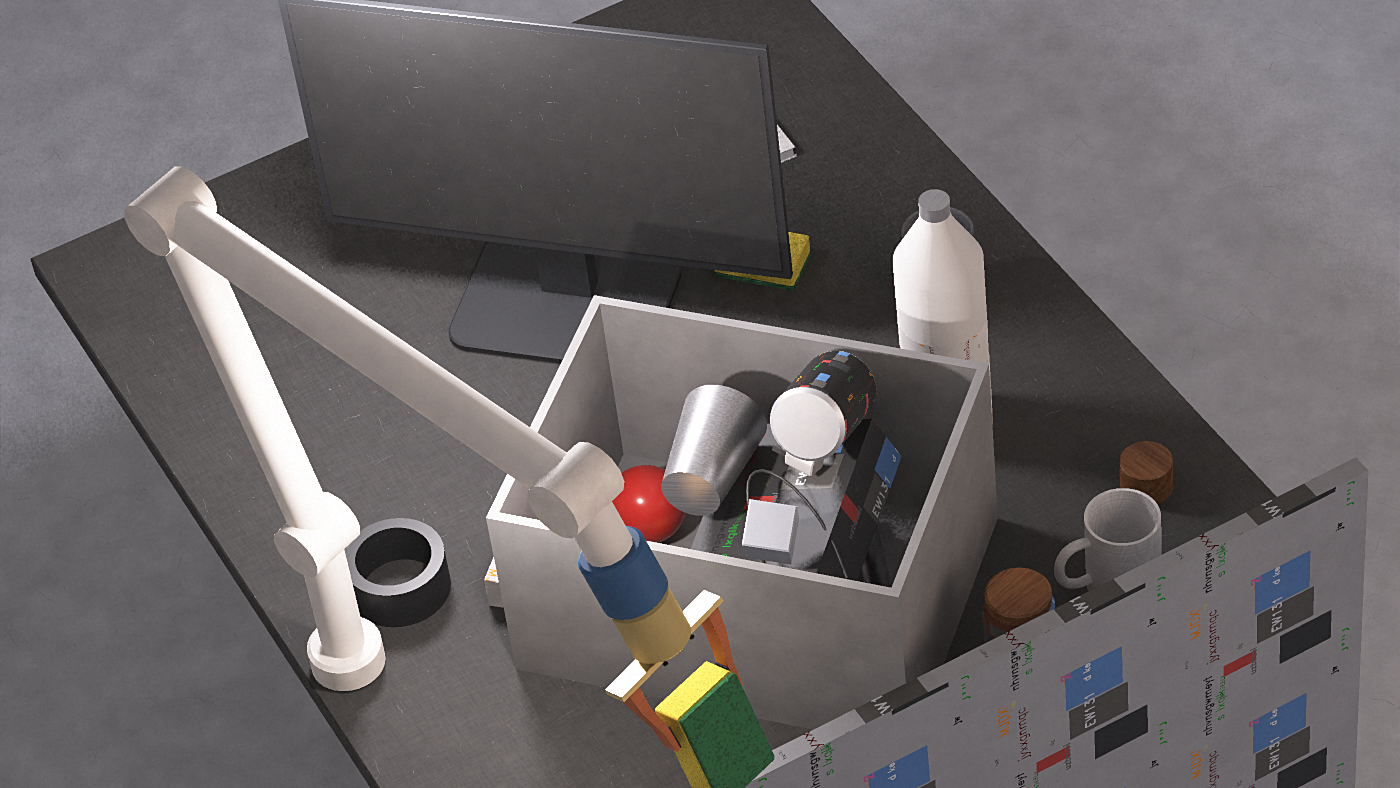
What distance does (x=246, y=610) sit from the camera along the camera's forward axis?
4.783 meters

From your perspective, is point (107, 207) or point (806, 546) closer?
point (806, 546)

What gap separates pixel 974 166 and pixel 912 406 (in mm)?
1422

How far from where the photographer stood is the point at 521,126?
3995mm

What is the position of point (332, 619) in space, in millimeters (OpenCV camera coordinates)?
(-351, 215, 3781)

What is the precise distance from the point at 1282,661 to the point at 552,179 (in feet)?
2.895

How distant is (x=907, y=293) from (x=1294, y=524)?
43.7 cm

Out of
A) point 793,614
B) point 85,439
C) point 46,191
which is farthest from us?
point 46,191

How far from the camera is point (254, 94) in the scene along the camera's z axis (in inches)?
213.93

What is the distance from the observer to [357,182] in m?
4.121

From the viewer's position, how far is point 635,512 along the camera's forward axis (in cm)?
387.8

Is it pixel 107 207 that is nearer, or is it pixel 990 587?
pixel 990 587

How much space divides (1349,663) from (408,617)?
3.044 feet

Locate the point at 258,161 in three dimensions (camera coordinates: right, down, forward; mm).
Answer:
(-488, -257, 4380)

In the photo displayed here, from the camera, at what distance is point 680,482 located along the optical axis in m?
3.754

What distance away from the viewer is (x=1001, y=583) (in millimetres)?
3688

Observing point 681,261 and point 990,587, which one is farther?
point 681,261

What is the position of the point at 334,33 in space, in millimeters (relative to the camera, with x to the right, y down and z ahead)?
(-366, -361, 3969)

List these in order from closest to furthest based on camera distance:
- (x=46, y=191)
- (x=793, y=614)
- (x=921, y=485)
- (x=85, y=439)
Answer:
1. (x=793, y=614)
2. (x=921, y=485)
3. (x=85, y=439)
4. (x=46, y=191)

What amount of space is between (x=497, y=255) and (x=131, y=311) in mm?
396

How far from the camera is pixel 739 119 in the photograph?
12.813ft

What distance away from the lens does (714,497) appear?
375.3cm

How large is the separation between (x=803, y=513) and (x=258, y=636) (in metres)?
1.192
